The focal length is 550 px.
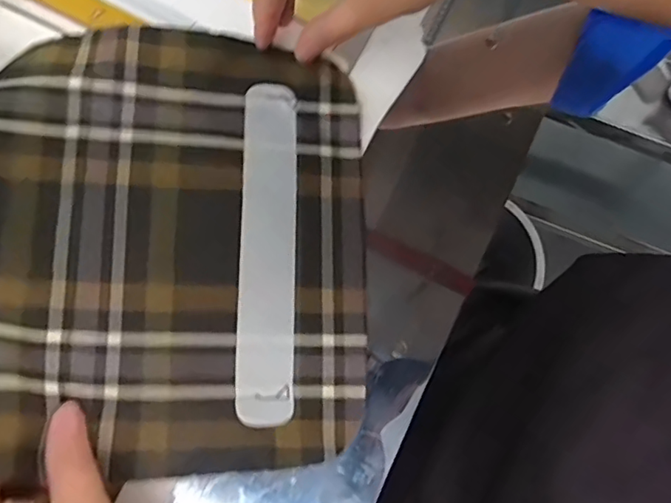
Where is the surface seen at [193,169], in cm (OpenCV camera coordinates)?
(-8.1, -4.7, 31.3)

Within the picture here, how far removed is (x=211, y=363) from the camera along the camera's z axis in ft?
0.978

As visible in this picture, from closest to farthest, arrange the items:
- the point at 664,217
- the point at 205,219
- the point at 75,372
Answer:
the point at 75,372
the point at 205,219
the point at 664,217

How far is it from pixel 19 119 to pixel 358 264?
0.203 metres

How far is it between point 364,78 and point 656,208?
120.9 cm

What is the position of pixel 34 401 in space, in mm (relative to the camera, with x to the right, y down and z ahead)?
(-139, 69, 254)

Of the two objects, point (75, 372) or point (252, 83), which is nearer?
point (75, 372)

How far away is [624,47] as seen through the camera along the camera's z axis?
1.718 feet

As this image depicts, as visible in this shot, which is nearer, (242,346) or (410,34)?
(242,346)

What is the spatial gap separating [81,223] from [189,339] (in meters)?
0.086

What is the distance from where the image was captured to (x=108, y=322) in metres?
0.293

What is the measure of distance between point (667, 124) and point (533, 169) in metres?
0.654

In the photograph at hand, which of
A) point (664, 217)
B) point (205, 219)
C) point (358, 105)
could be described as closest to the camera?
point (205, 219)

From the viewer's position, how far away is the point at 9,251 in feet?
0.924

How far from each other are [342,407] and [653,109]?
0.589 meters

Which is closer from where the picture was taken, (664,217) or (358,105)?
(358,105)

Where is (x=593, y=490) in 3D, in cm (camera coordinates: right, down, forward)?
(11.2, 10.3, 23.9)

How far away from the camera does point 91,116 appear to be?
0.308m

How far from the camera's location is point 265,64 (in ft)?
1.099

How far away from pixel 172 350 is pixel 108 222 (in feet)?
0.257

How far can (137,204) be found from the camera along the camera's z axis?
0.305 m

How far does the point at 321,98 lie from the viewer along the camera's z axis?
0.339 meters

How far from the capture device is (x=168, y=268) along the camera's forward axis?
0.303 m
